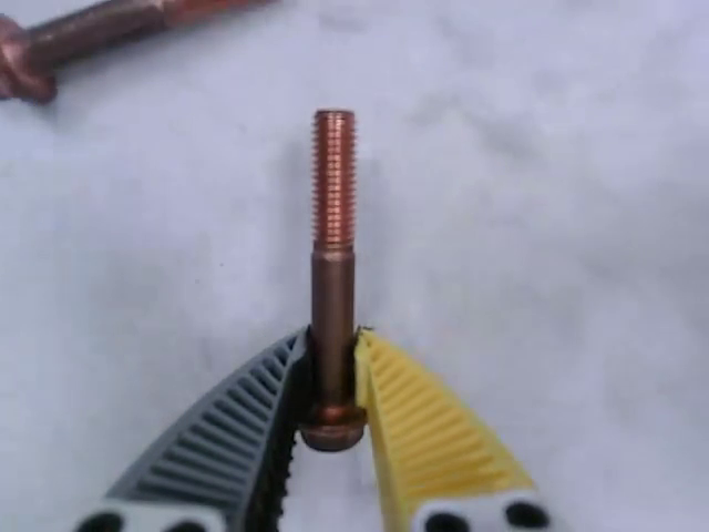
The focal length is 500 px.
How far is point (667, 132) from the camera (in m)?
0.12
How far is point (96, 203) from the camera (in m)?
0.14
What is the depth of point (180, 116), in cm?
12.8
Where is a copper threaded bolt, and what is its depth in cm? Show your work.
Pixel: (334, 427)
Edge pixels: (332, 451), (346, 111)
Apparent span = √((346 - 332)² + (451 - 111)²) = 340 px
True span ≈ 8.0 cm
Distance = focal length × true span / apparent span = 500 × 8.0 / 340 = 11.8 cm
